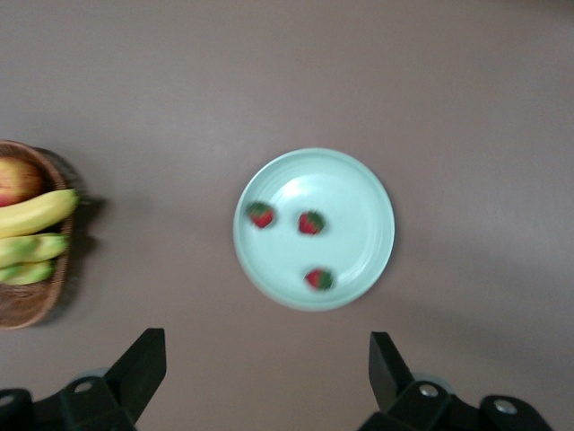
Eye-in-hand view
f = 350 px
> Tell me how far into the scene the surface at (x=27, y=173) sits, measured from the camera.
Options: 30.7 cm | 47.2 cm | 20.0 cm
47.2 cm
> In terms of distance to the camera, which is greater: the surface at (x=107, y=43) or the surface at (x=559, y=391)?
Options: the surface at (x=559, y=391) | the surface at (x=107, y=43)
the surface at (x=107, y=43)
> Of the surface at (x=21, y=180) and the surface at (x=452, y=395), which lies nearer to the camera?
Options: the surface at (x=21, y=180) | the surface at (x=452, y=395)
the surface at (x=452, y=395)
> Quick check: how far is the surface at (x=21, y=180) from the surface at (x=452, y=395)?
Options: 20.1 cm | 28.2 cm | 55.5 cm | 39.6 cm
55.5 cm
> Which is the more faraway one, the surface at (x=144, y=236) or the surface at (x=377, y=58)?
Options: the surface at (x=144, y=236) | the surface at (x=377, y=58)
the surface at (x=144, y=236)
